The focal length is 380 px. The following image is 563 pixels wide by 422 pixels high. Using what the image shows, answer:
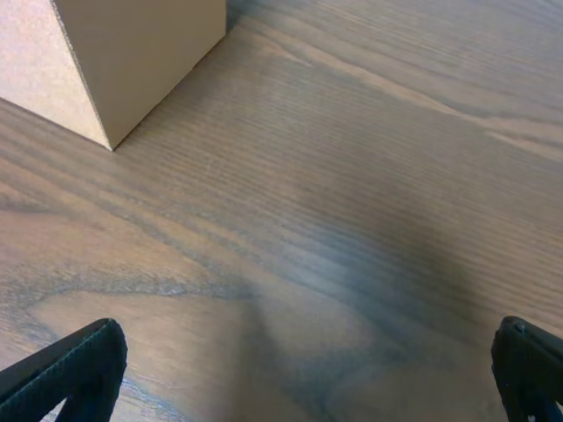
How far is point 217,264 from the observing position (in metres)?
0.202

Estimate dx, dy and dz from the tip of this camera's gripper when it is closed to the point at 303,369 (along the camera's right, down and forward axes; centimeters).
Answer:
(0.5, 4.1, 8.6)

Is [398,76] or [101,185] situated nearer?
[101,185]

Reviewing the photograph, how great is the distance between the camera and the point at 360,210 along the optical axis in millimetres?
230

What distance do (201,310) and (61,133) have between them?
138mm

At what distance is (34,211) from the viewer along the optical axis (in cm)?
20.5

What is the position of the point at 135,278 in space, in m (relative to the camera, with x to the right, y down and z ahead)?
(-0.072, 0.034, 0.194)

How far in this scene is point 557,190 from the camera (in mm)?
259

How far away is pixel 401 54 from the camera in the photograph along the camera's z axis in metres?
0.314

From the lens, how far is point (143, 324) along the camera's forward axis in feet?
0.601

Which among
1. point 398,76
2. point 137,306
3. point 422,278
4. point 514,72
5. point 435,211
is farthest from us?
point 514,72

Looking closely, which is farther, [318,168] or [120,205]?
[318,168]

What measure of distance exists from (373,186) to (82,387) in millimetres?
192

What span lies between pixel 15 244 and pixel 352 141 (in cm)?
20.1

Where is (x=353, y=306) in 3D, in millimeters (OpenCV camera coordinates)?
(38, 50, 199)

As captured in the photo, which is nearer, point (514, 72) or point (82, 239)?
point (82, 239)

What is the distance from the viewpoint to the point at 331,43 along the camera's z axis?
0.308 metres

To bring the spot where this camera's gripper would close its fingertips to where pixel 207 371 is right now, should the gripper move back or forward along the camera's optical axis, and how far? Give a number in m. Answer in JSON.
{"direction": "forward", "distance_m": 0.081}

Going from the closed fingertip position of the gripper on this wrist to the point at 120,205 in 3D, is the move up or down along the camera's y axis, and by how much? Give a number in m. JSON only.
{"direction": "up", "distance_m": 0.037}

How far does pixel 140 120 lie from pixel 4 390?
19.9cm

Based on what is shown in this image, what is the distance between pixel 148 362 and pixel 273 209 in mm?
101

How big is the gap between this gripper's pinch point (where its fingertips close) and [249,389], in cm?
9.4

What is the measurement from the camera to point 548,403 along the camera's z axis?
7.3 cm

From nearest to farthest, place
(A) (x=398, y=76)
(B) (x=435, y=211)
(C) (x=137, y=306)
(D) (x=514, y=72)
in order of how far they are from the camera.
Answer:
(C) (x=137, y=306) < (B) (x=435, y=211) < (A) (x=398, y=76) < (D) (x=514, y=72)

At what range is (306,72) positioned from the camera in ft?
0.943

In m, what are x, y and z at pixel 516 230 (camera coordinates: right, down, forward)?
(0.153, 0.013, 0.237)
